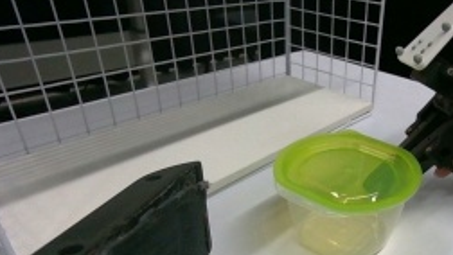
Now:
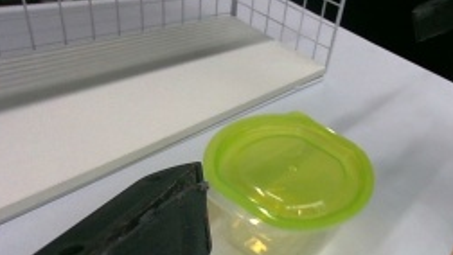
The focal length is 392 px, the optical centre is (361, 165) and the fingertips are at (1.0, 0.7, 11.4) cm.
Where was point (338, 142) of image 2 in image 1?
[384, 147]
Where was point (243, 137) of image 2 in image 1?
[304, 153]
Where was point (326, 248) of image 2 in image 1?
[388, 243]
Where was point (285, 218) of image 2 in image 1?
[345, 205]
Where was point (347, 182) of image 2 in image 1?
[397, 174]
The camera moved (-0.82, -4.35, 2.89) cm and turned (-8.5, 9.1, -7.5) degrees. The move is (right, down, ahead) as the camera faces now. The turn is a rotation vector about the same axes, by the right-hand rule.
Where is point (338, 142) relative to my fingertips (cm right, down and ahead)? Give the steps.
Same point in image 1: (384, 147)
Lens distortion: small
With the camera's turn undone = (384, 147) rotated by (8.5, -9.1, 7.5) degrees = (328, 87)
Disparity in y = 87 - 142 = -55 px
Pixels from centre = 87 - 165 = -78 px
Depth = (focal length * move down - pixels from centre * move ahead) / disparity = (392 * (-4.35) - (-78) * 2.89) / (-55) = (-1705.2 - (-225.42)) / (-55) = -1479.78 / (-55) = 26.9 cm
Right of the camera = (x - centre x) * depth / focal length = (338 - 361) * 26.9 / 392 = -1.6 cm
Down from the camera = (y - centre y) * depth / focal length = (142 - 165) * 26.9 / 392 = -1.6 cm
From the fingertips = (right, down, depth) - fingertips = (-1.6, -1.6, 26.9) - (1.0, 0.7, 11.4) = (-2.6, -2.3, 15.5) cm
Between the fingers? no
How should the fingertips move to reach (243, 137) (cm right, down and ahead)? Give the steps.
Same point in image 1: (304, 153)
Lens distortion: small
With the camera's turn undone = (304, 153) rotated by (8.5, -9.1, 7.5) degrees = (243, 81)
Disparity in y = 81 - 137 = -56 px
Pixels from centre = 81 - 165 = -84 px
Depth = (focal length * move down - pixels from centre * move ahead) / disparity = (392 * (-4.35) - (-84) * 2.89) / (-56) = (-1705.2 - (-242.76)) / (-56) = -1462.44 / (-56) = 26.1 cm
Right of the camera = (x - centre x) * depth / focal length = (243 - 361) * 26.1 / 392 = -7.9 cm
Down from the camera = (y - centre y) * depth / focal length = (137 - 165) * 26.1 / 392 = -1.9 cm
From the fingertips = (right, down, depth) - fingertips = (-7.9, -1.9, 26.1) - (1.0, 0.7, 11.4) = (-8.9, -2.6, 14.7) cm
Between the fingers? no
